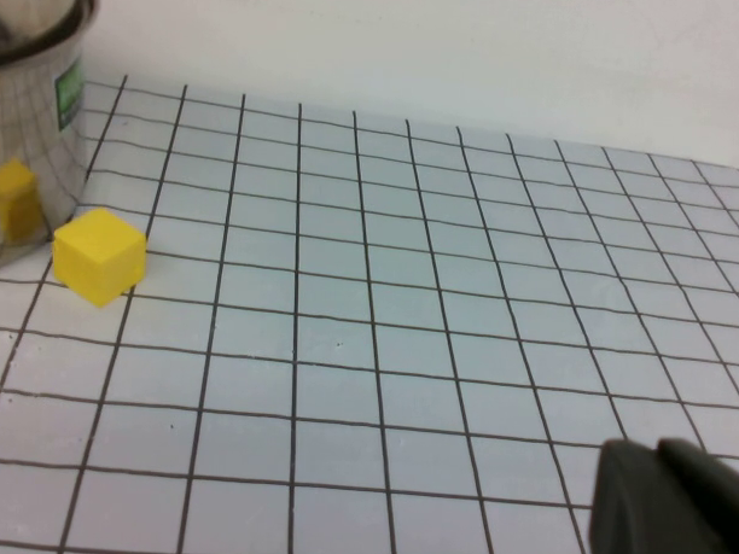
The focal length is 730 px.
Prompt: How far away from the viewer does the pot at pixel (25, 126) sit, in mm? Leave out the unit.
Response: 384

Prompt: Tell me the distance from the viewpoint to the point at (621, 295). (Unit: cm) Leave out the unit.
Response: 56.7

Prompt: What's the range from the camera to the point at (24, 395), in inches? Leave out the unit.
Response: 14.7

